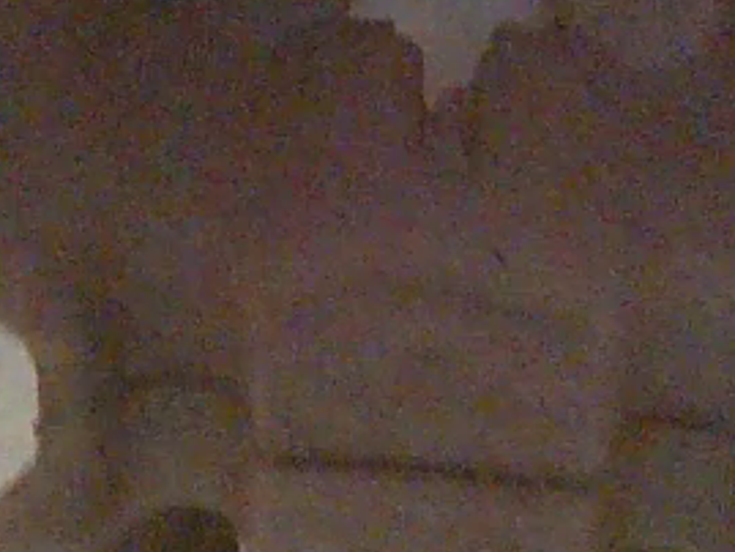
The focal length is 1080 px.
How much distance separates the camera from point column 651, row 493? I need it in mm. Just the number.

91

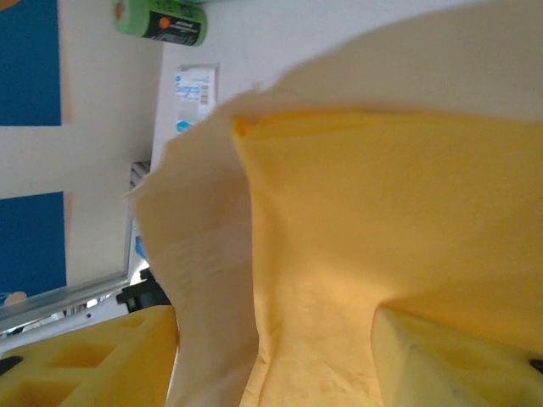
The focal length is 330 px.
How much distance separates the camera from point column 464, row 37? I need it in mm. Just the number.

246

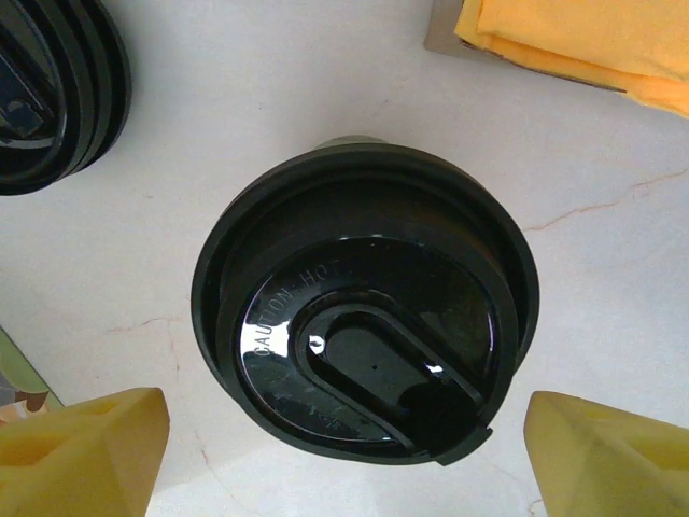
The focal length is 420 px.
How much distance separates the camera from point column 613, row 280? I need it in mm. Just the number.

228

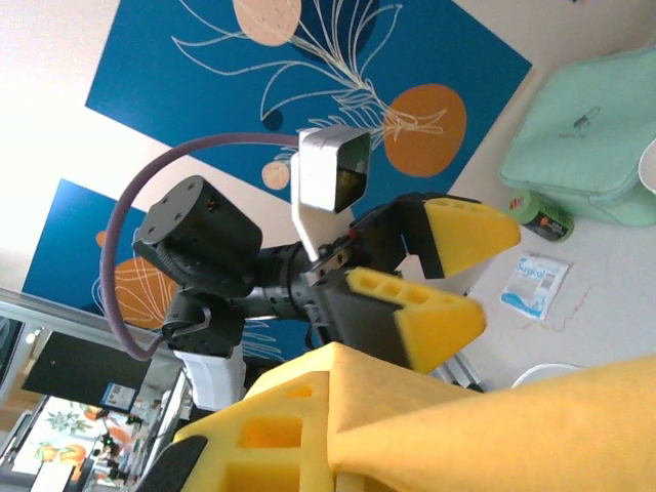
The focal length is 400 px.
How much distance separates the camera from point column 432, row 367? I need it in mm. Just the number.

176

